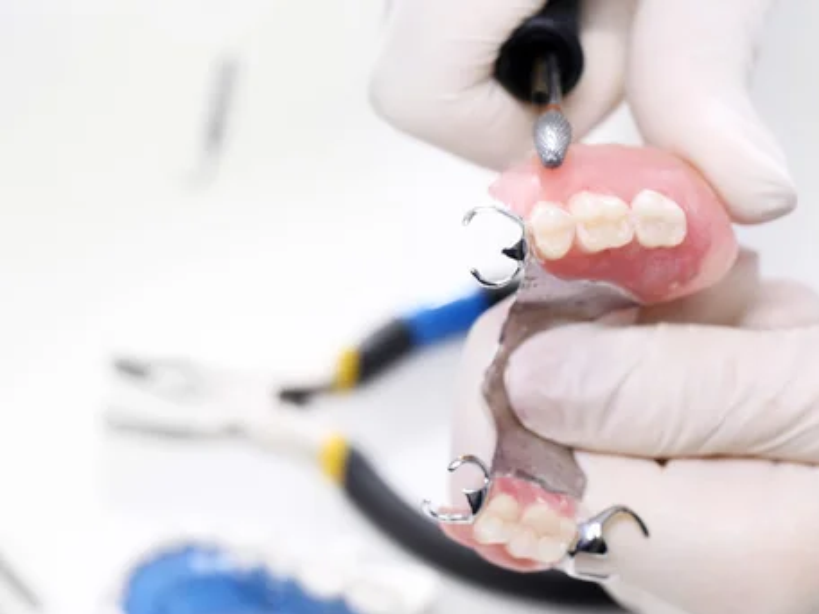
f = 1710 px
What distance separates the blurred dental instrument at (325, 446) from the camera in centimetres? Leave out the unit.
41.1

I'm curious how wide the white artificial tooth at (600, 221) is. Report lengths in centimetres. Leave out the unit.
1.0

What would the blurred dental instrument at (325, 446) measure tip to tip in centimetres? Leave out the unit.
13.8

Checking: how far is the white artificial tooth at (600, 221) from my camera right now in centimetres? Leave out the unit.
28.0

